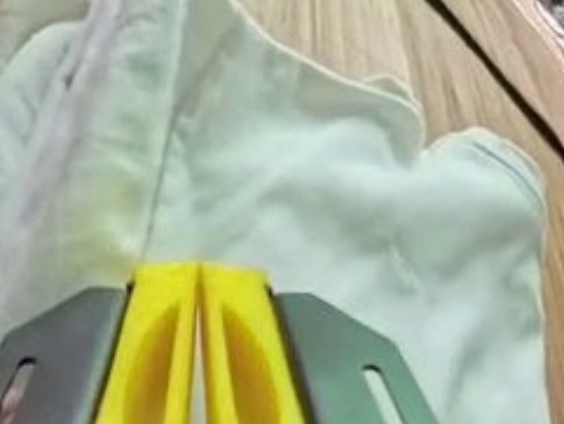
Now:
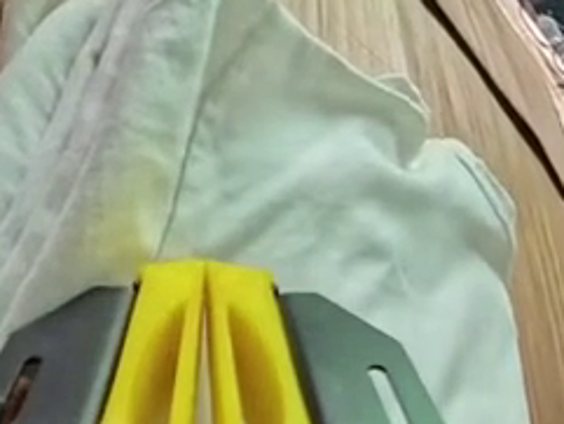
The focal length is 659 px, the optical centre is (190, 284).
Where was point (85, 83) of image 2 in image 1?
[58, 104]
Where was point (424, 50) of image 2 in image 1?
[428, 48]
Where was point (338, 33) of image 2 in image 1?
[333, 38]
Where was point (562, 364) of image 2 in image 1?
out of view
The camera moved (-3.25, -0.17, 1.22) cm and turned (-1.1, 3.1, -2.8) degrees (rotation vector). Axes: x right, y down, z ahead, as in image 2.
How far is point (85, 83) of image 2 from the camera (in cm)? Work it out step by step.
Same point in image 1: (58, 104)
Lens distortion: too large to triangulate
Estimated depth ≈ 33.1 cm
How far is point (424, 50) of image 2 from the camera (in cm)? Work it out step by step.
Same point in image 1: (428, 48)
Lens distortion: too large to triangulate
Estimated depth ≈ 109.3 cm
